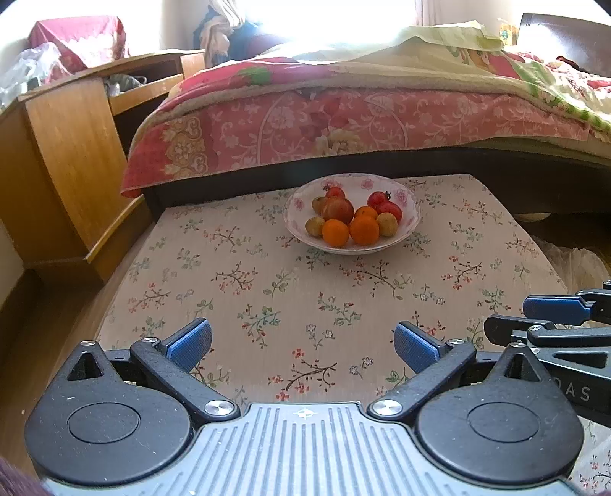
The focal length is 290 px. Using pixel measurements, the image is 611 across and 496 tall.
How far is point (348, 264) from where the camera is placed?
33.3cm

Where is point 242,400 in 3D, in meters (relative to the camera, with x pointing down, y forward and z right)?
(0.123, 0.221, -0.053)

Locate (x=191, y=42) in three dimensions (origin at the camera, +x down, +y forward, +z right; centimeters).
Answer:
(-214.6, 207.5, -111.8)

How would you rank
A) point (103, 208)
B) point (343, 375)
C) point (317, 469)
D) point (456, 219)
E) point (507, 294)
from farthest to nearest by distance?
point (103, 208) > point (456, 219) > point (507, 294) > point (343, 375) > point (317, 469)

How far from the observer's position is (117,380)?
0.207 feet

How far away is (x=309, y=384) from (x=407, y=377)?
0.279 feet

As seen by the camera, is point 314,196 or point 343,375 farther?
point 314,196

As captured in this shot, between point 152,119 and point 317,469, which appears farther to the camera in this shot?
point 152,119

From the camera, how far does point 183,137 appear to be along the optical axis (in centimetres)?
43.1

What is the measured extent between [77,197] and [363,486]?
885 mm

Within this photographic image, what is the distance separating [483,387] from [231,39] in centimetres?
287.7

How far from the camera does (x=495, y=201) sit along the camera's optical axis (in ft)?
1.26

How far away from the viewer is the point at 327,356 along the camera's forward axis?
0.815 ft

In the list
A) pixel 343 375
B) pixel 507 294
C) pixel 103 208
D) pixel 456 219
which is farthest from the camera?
pixel 103 208

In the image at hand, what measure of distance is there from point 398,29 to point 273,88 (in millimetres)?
279

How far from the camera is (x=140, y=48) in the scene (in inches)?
52.09

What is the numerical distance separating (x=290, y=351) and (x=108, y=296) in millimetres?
740

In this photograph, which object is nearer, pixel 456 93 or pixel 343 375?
pixel 343 375

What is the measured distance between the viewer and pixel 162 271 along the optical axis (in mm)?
357

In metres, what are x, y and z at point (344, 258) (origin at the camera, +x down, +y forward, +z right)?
(0.001, 0.341, 0.048)

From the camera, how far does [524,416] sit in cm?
4.5

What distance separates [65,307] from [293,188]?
2.744 feet

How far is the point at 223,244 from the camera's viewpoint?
388 millimetres
